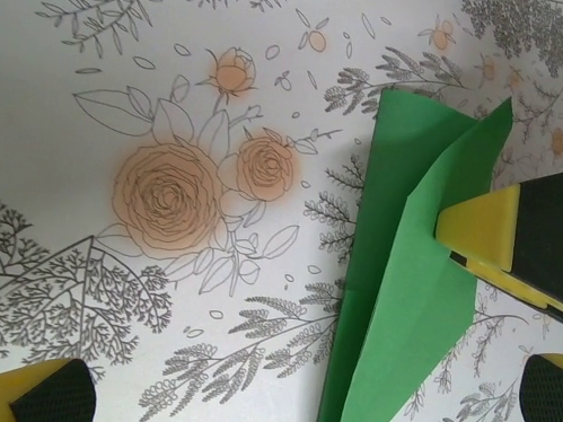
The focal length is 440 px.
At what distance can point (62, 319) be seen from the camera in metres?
0.138

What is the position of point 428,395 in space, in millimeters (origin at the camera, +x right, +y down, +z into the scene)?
(77, 97, 225)

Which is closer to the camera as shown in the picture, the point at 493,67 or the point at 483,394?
the point at 483,394

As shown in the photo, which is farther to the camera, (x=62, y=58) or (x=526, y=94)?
(x=526, y=94)

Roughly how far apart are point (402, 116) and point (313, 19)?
64 mm

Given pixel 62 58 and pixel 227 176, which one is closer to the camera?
pixel 62 58

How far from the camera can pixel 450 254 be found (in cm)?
21.9

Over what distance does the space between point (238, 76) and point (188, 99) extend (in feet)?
0.079

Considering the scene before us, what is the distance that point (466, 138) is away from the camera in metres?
0.206

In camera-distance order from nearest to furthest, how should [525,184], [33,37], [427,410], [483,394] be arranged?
[33,37]
[525,184]
[427,410]
[483,394]

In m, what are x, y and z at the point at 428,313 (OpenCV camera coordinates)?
(0.074, 0.052, 0.219)

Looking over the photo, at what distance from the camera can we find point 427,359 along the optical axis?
8.71 inches

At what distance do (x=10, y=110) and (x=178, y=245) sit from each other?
0.218ft

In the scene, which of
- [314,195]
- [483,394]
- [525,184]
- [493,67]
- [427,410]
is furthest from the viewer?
[493,67]

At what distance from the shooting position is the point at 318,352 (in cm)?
18.9

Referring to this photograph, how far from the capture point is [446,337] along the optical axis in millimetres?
230

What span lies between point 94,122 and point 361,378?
0.140 meters

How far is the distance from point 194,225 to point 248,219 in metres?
0.022

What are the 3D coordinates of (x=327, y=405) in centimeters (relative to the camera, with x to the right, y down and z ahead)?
(2.0, 8.4, 18.7)

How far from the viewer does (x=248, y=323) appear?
0.565 ft

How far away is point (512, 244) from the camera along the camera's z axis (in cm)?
16.4

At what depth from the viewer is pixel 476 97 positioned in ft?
0.857

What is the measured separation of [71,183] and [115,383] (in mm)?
67
